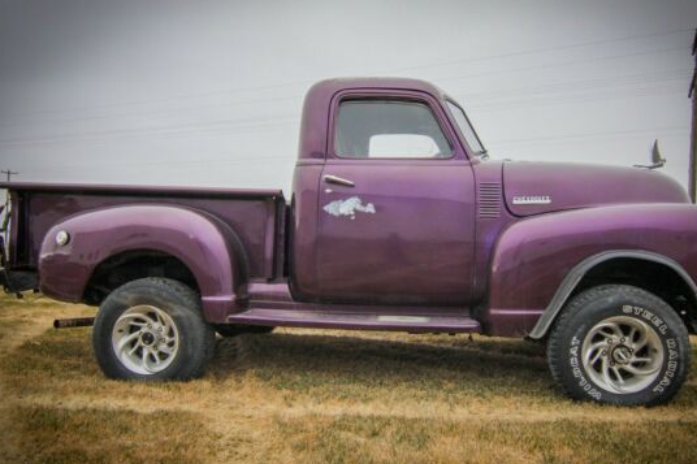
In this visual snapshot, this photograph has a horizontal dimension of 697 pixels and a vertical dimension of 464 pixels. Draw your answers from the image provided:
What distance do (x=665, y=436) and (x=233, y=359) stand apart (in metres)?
3.21

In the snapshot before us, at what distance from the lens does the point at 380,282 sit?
12.3 feet

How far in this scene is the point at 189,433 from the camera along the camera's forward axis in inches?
113

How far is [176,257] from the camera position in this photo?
4007 mm

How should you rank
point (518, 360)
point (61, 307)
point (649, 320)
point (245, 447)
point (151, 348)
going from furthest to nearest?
point (61, 307), point (518, 360), point (151, 348), point (649, 320), point (245, 447)

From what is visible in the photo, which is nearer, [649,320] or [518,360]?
[649,320]

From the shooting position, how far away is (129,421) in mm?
3007

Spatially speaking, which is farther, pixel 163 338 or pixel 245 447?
pixel 163 338

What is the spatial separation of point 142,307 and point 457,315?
2.16m

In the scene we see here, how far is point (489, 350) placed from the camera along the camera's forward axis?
16.4 ft

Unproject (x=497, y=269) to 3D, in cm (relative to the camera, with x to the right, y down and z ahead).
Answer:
(96, 24, 346)

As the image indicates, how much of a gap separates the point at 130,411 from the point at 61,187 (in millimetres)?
1800

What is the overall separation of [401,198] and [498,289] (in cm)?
89

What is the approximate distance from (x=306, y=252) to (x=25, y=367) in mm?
2327

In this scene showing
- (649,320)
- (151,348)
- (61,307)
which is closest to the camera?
(649,320)

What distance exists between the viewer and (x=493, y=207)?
3.62 m

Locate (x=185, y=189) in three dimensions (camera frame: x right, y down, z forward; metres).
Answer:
(-1.15, -0.30, 3.94)

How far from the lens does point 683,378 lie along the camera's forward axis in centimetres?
320

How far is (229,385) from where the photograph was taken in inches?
149

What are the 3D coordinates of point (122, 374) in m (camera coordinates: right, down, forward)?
(-1.54, 0.98, 3.79)

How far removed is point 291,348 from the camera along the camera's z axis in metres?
5.00

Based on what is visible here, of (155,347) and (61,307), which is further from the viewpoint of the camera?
(61,307)

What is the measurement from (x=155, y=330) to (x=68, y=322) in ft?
2.29
